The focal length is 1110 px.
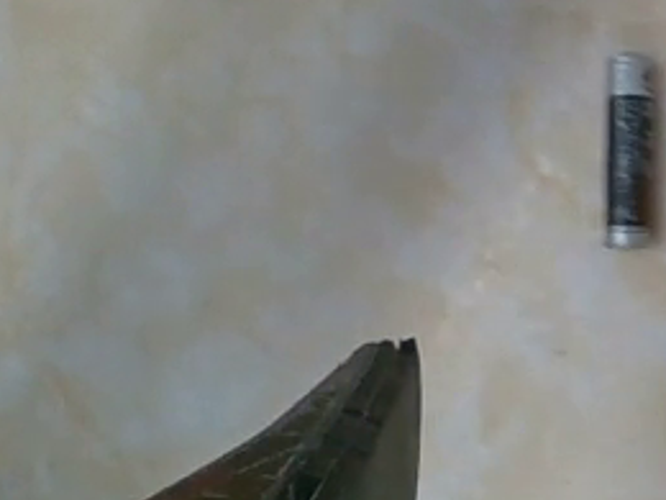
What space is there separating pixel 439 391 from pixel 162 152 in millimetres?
101

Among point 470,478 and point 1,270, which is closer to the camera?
point 470,478

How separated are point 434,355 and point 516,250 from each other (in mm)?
32

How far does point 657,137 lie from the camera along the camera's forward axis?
23.7 centimetres

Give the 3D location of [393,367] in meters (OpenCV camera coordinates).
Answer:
(0.008, 0.014, 0.133)

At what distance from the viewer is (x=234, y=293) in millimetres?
294

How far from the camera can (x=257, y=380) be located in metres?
0.289

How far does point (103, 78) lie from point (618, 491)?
17.8cm

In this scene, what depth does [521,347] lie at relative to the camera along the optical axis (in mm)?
252

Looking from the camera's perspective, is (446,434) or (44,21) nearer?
(446,434)

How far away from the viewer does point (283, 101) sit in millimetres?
289

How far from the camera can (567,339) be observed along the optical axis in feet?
0.807

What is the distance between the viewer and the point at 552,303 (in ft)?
0.815

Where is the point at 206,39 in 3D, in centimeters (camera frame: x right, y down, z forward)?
(-3.1, -5.5, 30.3)

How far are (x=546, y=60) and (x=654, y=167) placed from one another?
37 mm

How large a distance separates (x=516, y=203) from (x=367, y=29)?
6.0cm

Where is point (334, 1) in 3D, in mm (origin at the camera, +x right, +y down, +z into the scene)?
(1, -62, 283)

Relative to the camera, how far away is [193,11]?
0.305 meters

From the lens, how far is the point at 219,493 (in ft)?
0.319

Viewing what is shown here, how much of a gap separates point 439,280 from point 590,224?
40mm
